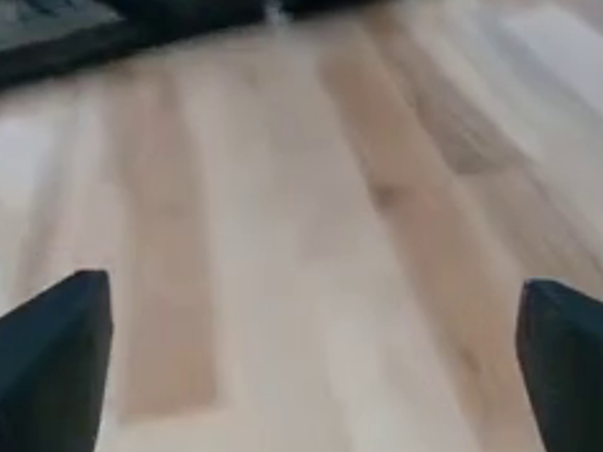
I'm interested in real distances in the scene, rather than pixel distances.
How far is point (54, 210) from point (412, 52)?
26.0 cm

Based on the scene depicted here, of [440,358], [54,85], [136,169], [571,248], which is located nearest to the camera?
[440,358]

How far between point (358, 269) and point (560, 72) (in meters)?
0.207

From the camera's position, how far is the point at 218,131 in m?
0.530

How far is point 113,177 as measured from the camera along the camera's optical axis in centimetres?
50.5

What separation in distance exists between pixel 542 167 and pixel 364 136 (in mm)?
106

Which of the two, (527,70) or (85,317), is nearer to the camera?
(85,317)

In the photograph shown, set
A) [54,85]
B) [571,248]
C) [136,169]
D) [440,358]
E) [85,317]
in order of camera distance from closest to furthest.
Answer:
[85,317] → [440,358] → [571,248] → [136,169] → [54,85]

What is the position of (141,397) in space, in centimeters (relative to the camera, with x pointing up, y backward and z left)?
(-7.0, -34.6, 6.7)

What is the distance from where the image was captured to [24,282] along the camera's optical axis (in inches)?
16.99

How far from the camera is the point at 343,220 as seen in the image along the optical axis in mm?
423

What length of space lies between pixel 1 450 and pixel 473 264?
32.2 cm

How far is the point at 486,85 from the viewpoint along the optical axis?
509 mm

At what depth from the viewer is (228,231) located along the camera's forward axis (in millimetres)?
434

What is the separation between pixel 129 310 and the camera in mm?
396

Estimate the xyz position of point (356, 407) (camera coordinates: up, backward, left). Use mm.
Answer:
(-68, -322, -20)

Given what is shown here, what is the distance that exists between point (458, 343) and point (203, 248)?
14.5 cm

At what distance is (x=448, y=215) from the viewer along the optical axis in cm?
40.9

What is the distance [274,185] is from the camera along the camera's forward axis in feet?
1.520

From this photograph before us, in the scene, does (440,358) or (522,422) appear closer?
(522,422)

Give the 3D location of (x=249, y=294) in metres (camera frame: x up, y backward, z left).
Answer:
(-0.032, -0.389, 0.025)

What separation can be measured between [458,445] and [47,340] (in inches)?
9.44

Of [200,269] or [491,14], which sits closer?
[200,269]
